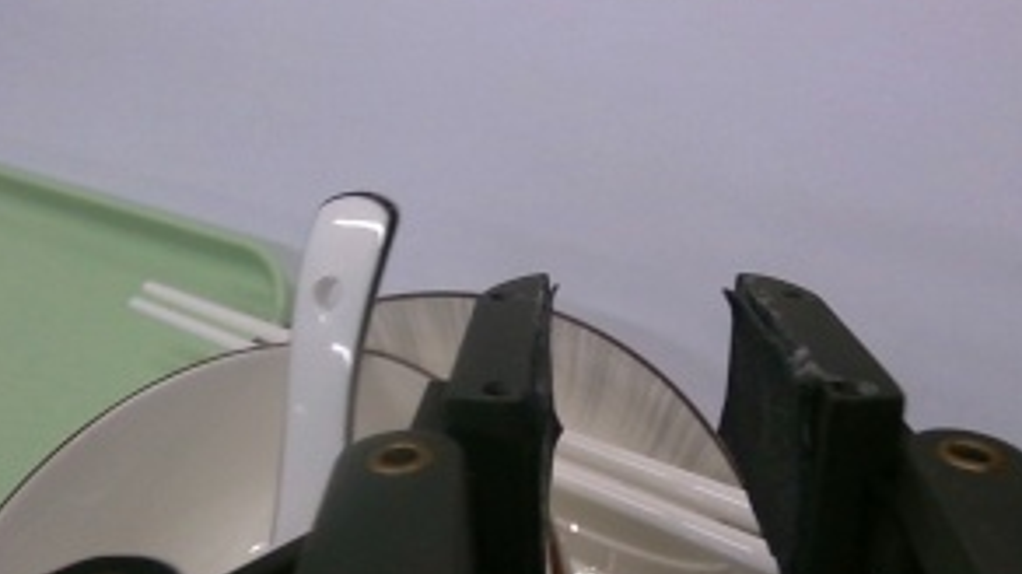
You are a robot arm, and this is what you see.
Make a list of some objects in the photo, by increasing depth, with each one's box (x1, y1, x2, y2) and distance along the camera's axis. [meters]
white spoon: [273, 196, 396, 546]; 0.140 m
white chopstick: [130, 280, 290, 350]; 0.250 m

